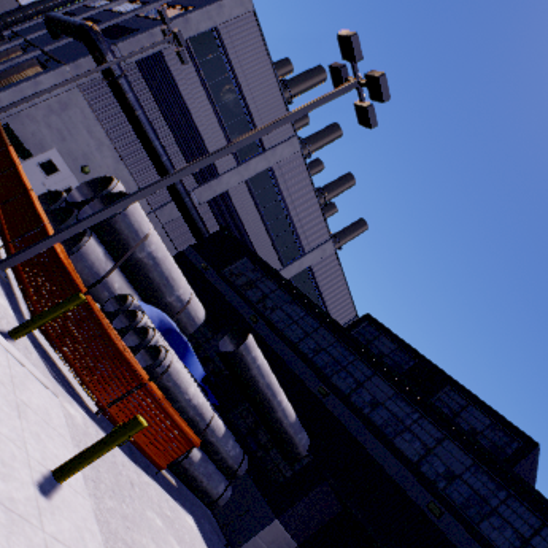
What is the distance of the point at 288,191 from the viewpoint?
35.1 m

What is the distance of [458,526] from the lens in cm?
1268

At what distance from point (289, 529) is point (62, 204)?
14.2 meters

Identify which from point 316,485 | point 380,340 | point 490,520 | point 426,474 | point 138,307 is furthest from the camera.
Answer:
point 380,340

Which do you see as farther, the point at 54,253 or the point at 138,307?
the point at 138,307

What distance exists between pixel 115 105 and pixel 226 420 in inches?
710

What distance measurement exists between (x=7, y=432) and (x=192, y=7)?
29712 millimetres

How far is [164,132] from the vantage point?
30.4 metres

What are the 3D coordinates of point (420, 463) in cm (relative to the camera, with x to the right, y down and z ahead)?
(456, 590, 1477)

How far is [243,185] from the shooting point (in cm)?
3358

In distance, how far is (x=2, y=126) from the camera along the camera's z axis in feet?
86.9

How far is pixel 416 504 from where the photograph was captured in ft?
44.8

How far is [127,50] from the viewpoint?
2806 cm

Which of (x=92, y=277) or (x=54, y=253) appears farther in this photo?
(x=92, y=277)

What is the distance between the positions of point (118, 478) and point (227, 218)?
83.3 ft

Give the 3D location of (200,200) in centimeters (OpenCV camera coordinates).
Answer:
(-406, -419, 3255)

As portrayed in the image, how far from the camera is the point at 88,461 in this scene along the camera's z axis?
6.71 m

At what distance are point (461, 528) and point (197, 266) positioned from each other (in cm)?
1959

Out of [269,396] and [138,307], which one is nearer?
[269,396]

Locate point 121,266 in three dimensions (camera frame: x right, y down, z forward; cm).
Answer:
(-511, -15, 1913)

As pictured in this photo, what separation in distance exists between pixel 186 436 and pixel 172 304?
8.24m

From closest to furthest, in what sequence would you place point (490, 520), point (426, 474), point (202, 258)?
1. point (490, 520)
2. point (426, 474)
3. point (202, 258)

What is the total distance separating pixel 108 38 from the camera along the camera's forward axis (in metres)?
31.0
